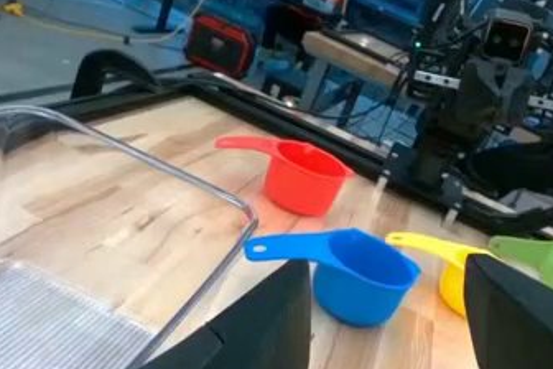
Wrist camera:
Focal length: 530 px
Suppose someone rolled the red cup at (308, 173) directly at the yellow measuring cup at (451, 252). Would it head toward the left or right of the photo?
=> Right
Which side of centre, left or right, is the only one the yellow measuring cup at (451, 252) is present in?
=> Right
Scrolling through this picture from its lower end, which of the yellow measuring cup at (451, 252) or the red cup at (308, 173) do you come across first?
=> The yellow measuring cup
